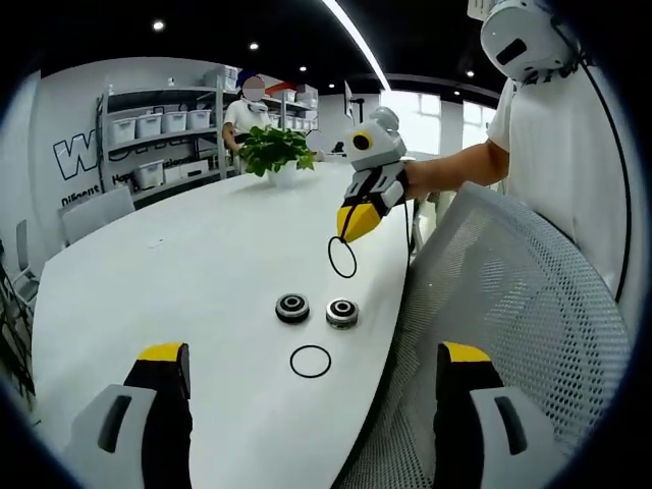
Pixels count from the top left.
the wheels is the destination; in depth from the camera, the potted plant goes closer
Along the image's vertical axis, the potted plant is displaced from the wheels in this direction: up.
